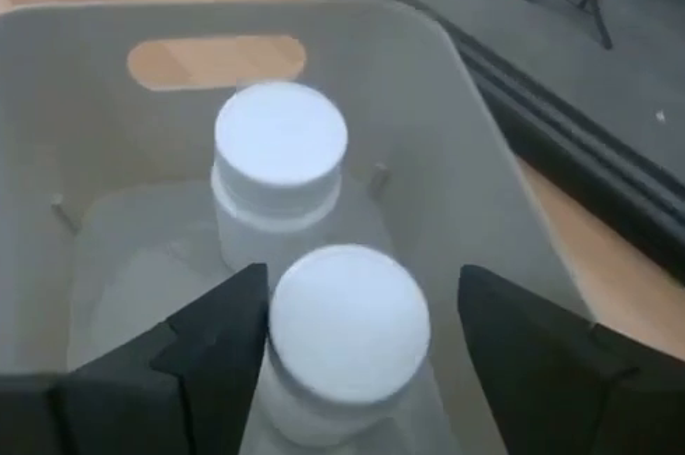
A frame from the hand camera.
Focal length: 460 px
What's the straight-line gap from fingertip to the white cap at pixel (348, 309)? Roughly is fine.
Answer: 1 centimeter
